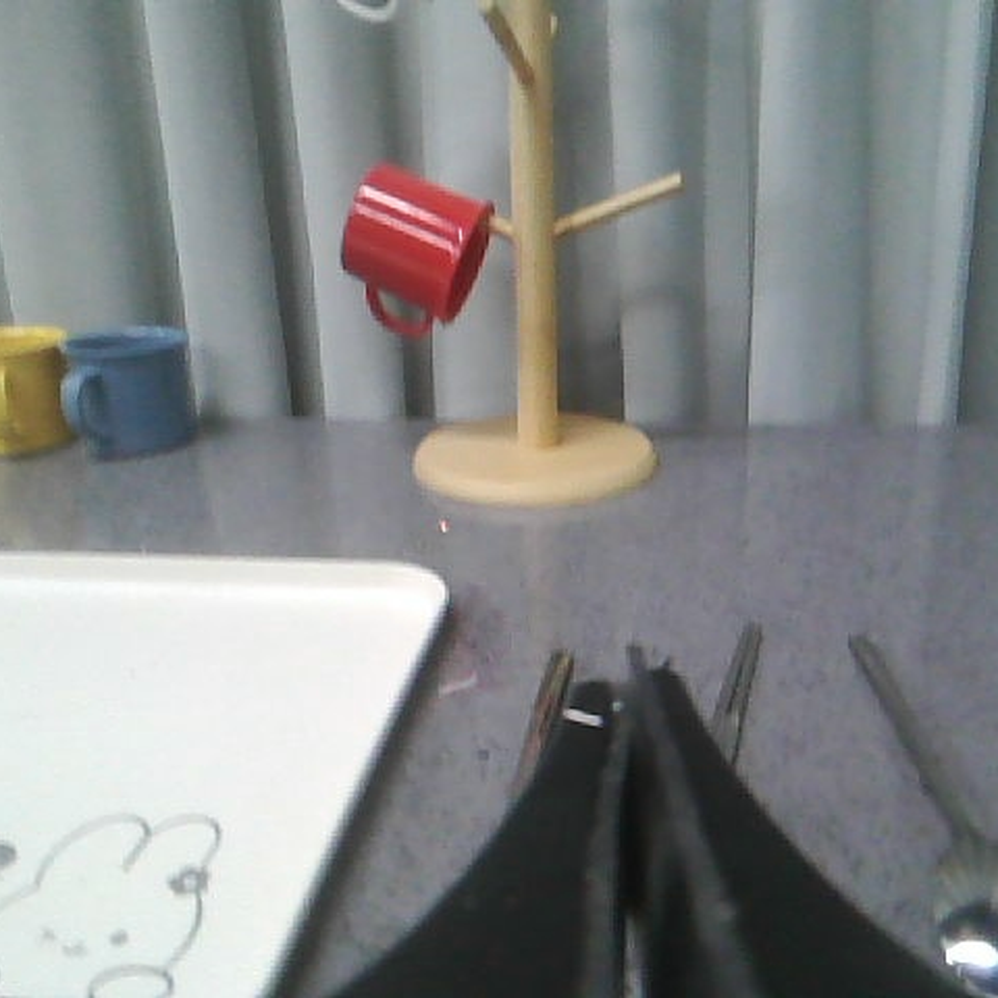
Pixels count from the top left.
gripper tip distance to the long-handled spoon at x=930, y=776 (centimeters):
24.8
